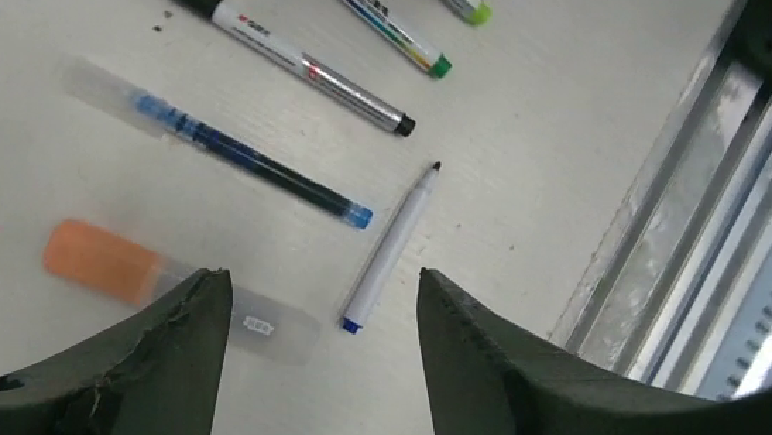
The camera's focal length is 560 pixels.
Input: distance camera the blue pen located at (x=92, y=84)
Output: 23.3 centimetres
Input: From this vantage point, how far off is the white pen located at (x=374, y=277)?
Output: 25.4 centimetres
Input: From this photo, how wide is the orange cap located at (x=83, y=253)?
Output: 2.2 centimetres
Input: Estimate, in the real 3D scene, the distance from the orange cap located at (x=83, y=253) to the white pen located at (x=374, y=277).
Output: 12.4 centimetres
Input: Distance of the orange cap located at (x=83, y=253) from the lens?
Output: 21.8 centimetres
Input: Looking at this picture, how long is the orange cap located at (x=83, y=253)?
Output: 4.4 centimetres
